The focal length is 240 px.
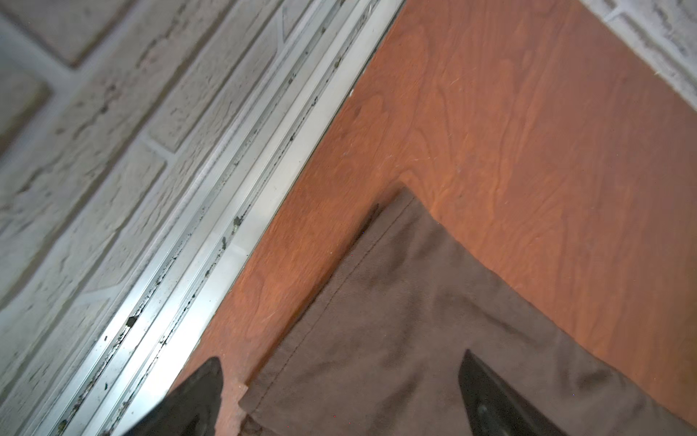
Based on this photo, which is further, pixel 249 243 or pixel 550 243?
pixel 550 243

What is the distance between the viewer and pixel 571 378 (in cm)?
25.8

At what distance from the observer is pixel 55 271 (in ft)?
0.459

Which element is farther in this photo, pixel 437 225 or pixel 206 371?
pixel 437 225

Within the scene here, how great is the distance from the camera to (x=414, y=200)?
0.798 feet

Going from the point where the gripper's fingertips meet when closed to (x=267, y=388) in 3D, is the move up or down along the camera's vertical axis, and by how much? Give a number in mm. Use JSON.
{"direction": "down", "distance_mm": 73}

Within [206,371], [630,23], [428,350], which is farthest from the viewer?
[630,23]

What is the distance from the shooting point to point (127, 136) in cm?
13.9

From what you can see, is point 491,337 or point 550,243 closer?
point 491,337

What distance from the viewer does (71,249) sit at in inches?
5.63

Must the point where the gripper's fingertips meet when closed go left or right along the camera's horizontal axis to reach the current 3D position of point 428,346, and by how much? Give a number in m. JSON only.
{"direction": "right", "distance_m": 0.082}

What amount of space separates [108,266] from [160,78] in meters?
0.136

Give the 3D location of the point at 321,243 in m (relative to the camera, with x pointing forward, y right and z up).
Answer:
(0.222, -0.019, -0.016)

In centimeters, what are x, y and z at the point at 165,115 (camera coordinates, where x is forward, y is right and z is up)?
(15.7, -11.4, 6.6)

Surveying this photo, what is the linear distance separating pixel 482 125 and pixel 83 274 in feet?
1.207

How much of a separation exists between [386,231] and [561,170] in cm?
23.1

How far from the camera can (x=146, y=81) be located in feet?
0.435

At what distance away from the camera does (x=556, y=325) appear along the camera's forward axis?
26.4cm

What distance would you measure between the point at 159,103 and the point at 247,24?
91mm

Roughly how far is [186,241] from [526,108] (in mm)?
394

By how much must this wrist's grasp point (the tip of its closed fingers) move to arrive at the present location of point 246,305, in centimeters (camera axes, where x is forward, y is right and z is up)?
(11.1, -8.0, -1.2)

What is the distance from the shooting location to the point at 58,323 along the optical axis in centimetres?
16.5

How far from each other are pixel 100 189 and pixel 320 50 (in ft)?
0.789

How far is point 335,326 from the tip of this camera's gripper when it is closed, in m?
0.126

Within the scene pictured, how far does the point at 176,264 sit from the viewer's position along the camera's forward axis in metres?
0.231

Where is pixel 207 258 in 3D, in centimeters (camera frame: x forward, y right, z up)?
(23.0, -12.7, -2.9)

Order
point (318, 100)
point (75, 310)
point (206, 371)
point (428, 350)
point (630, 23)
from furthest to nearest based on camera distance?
1. point (630, 23)
2. point (318, 100)
3. point (428, 350)
4. point (75, 310)
5. point (206, 371)
